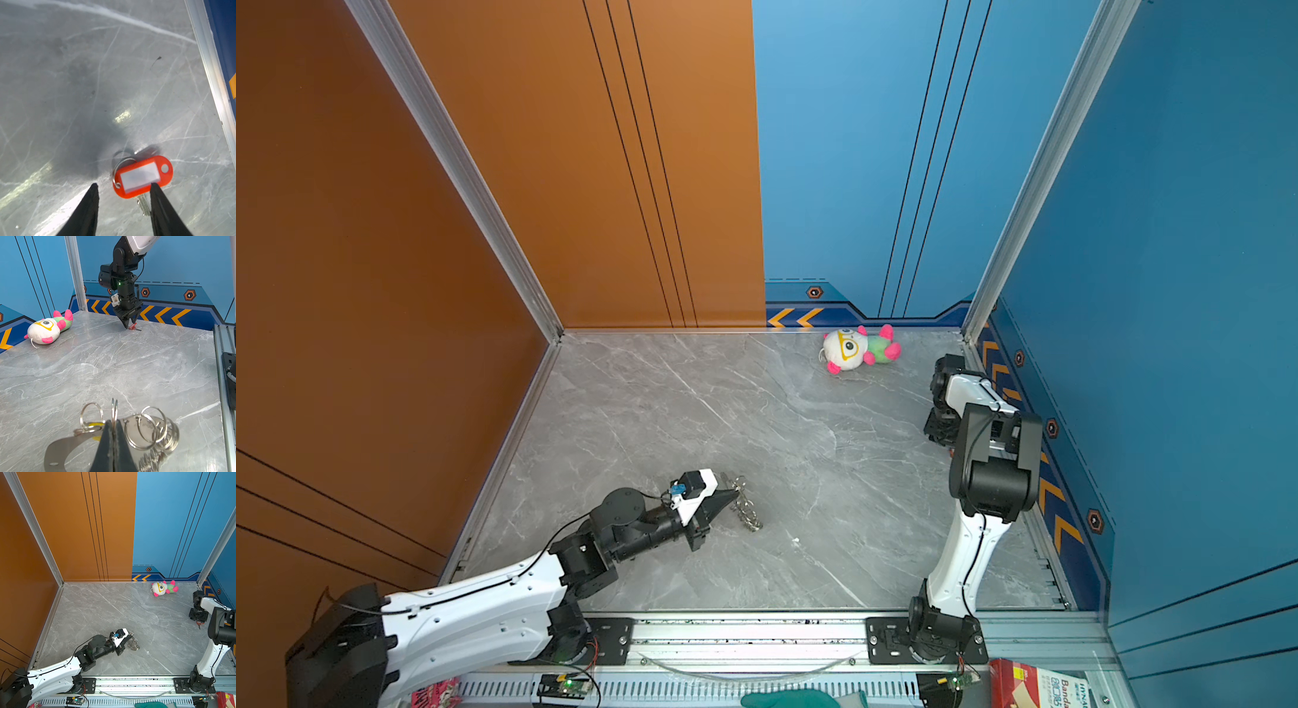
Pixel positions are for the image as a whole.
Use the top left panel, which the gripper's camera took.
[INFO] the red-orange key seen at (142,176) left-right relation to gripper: right
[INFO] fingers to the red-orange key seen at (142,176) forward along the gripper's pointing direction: 12 millimetres
